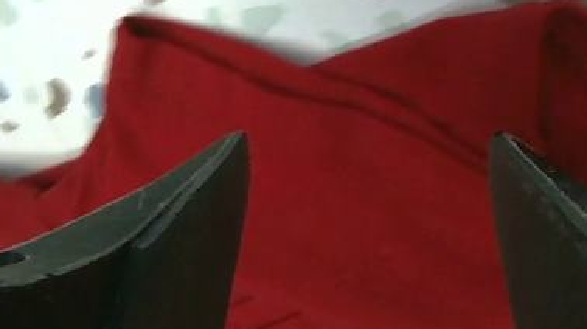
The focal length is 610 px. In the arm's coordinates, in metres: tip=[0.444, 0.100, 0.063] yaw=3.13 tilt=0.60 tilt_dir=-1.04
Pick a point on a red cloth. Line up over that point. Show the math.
Red cloth: at (354, 292)
Going straight down, the gripper lands at: (413, 89)
Offset right in the picture ≈ -0.014 m
Offset up in the picture ≈ -0.070 m
Picture right, in the arm's axes = (cos(yaw), sin(yaw)) = (cos(3.13), sin(3.13)) = (-1.000, 0.012)
Picture up, in the arm's axes = (-sin(yaw), cos(yaw)) = (-0.012, -1.000)
Move = offset right × picture right + offset up × picture up = -0.014 × (-1.000, 0.012) + (-0.070) × (-0.012, -1.000) = (0.015, 0.070) m
Goal = tip + move = (0.444, 0.100) + (0.015, 0.070) = (0.459, 0.170) m
Distance to move = √(0.015² + 0.070²) = 0.072 m
Lined up to begin with (within 0.02 m)? 0.072 ≥ 0.02, so no
